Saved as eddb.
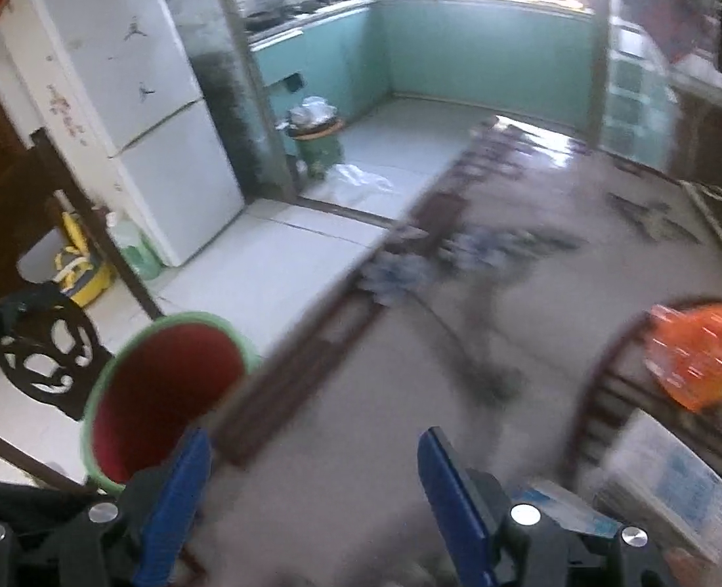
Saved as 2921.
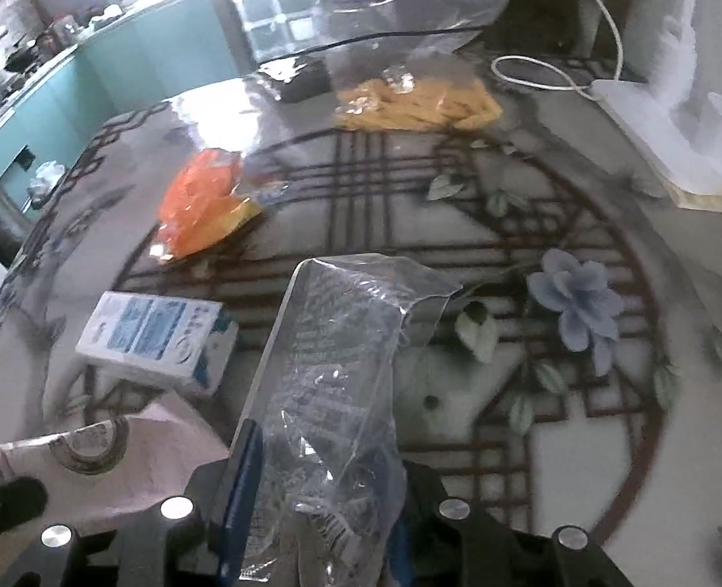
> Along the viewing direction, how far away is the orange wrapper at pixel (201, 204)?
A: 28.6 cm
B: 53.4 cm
A
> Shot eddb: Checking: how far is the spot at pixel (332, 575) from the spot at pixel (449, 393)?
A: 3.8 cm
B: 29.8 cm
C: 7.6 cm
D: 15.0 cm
D
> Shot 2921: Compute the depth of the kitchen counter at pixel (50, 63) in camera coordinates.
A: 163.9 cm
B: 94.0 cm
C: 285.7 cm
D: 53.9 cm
A
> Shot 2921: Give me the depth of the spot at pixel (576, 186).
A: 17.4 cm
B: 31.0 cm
B
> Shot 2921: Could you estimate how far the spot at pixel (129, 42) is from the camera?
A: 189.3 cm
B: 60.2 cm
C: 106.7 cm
A
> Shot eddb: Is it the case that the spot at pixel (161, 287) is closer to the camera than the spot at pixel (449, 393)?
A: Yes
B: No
B
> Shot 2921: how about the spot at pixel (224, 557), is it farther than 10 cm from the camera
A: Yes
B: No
B
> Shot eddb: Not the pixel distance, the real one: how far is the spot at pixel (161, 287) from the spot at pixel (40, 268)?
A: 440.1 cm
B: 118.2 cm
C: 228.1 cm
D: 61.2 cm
B
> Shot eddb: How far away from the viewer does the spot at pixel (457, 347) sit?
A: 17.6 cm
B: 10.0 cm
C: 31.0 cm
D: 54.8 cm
C
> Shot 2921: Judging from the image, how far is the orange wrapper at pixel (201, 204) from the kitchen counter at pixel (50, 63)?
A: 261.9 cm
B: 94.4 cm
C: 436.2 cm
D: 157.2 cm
A
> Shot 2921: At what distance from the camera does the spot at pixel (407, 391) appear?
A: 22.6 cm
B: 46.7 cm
A
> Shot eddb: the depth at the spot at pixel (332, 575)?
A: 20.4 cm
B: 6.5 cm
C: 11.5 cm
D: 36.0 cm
A
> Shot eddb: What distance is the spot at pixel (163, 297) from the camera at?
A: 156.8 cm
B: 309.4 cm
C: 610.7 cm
A
